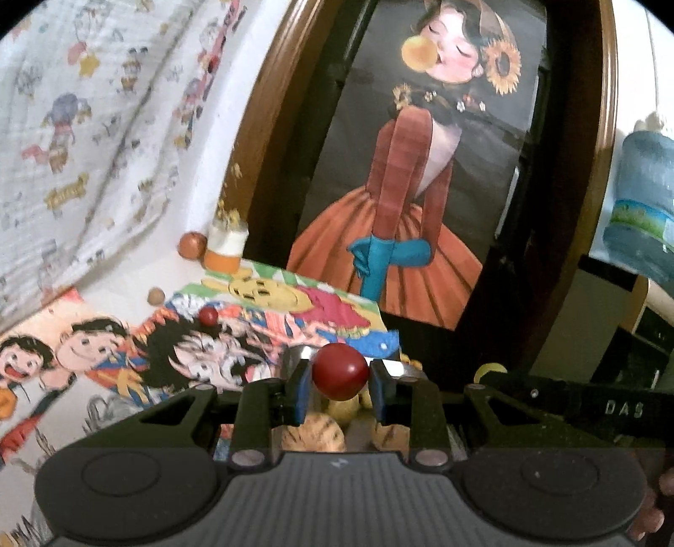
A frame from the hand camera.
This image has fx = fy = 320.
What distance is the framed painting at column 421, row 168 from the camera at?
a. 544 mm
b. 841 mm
b. 841 mm
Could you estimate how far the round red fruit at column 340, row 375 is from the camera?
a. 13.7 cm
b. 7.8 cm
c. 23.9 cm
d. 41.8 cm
a. 13.7 cm
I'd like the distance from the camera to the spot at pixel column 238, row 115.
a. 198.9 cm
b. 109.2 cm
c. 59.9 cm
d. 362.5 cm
c. 59.9 cm
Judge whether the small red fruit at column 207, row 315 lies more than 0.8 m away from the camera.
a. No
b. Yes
a. No
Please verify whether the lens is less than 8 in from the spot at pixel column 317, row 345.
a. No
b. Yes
a. No
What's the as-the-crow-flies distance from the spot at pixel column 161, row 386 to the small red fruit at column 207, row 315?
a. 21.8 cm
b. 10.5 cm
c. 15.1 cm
c. 15.1 cm
